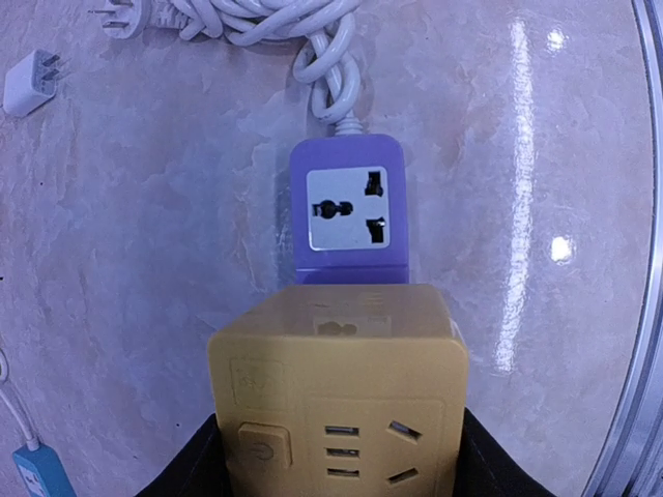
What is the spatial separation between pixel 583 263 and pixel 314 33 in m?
0.18

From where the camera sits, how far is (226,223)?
0.632 ft

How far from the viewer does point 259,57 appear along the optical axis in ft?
0.60

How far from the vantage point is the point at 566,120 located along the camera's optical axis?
0.521ft

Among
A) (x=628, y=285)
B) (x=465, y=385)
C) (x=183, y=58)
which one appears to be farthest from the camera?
(x=183, y=58)

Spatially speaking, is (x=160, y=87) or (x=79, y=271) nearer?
(x=160, y=87)

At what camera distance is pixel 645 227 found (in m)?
0.15

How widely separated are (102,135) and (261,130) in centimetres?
11.8

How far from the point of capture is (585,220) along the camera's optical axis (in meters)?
0.16

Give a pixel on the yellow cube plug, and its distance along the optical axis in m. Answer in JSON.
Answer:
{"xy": [337, 393], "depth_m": 0.074}

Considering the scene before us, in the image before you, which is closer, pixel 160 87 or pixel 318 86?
pixel 318 86

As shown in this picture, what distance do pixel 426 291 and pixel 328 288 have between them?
3.4cm

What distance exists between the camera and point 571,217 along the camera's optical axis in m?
0.16

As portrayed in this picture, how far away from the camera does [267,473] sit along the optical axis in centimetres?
7.7

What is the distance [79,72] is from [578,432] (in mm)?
418

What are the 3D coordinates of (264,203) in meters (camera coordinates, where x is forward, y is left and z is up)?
(0.188, 0.035, 0.024)

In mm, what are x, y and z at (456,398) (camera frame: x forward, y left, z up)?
(71, -26, -32)

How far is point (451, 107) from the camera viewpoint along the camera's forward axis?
169mm
